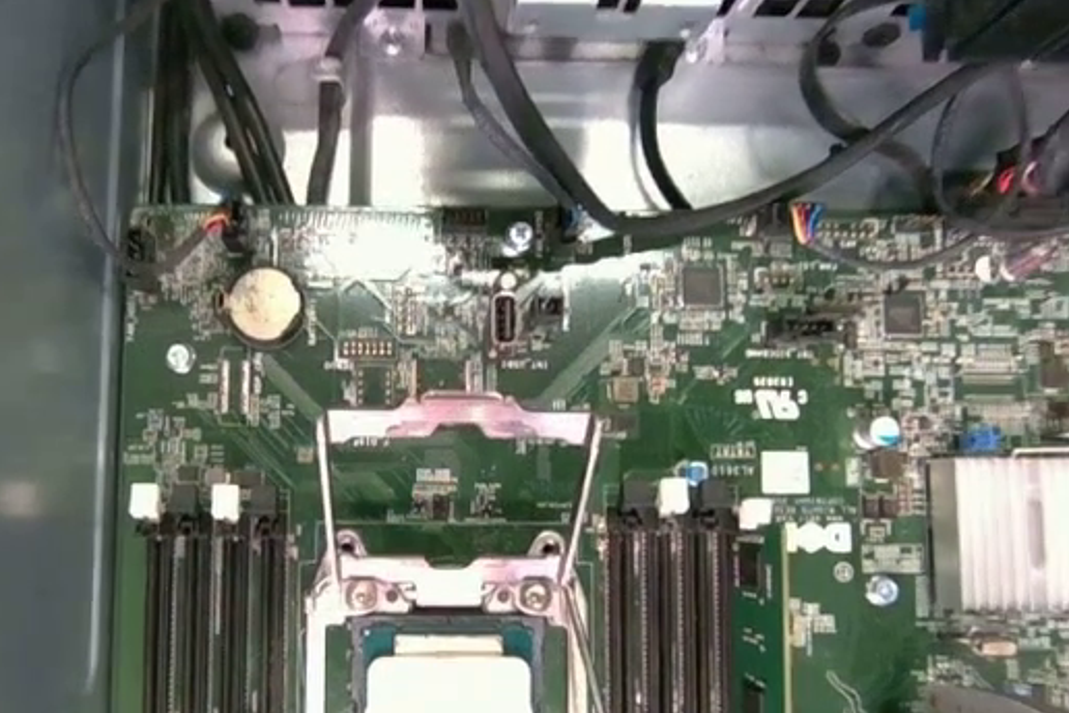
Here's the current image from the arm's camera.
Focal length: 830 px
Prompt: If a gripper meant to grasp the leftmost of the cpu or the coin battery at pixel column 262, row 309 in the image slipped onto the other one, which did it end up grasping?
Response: the cpu

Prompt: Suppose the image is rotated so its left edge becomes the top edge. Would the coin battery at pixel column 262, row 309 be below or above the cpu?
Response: above

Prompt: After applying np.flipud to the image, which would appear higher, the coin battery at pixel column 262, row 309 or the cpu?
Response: the cpu

